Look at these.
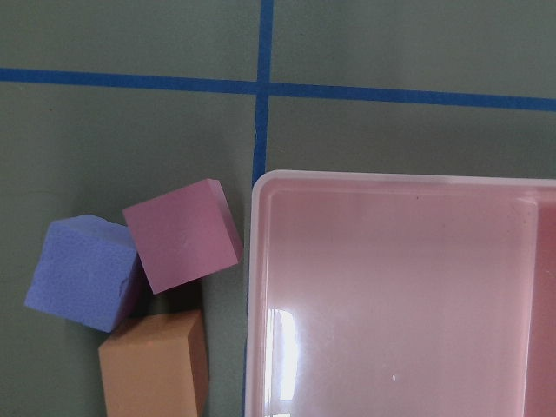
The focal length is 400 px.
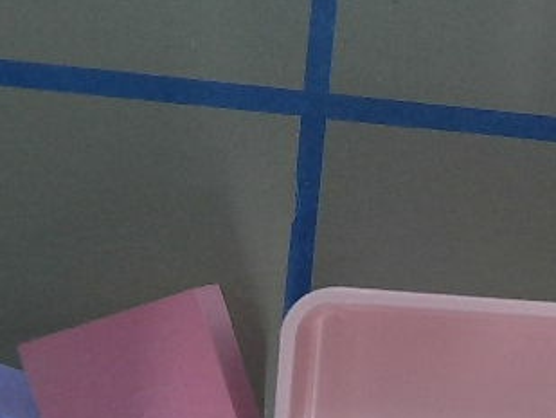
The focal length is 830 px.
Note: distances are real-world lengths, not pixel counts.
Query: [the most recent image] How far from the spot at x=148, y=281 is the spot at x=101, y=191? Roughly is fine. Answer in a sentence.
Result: The spot at x=101, y=191 and the spot at x=148, y=281 sit about 39mm from each other.
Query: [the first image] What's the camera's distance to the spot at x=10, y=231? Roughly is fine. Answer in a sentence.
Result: The z-distance from the camera to the spot at x=10, y=231 is 315mm.
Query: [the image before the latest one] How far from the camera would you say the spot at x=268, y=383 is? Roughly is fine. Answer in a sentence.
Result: The distance between the lens and the spot at x=268, y=383 is 323mm.
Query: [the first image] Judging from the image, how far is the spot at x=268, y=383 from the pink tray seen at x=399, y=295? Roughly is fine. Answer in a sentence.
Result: Taking depth into account, the spot at x=268, y=383 and the pink tray seen at x=399, y=295 are 128mm apart.
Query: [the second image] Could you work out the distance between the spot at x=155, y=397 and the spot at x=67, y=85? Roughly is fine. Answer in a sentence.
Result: The spot at x=155, y=397 and the spot at x=67, y=85 sit about 133mm from each other.
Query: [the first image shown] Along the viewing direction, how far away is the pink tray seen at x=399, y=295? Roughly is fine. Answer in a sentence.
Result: Looking through the camera, the pink tray seen at x=399, y=295 is about 323mm away.
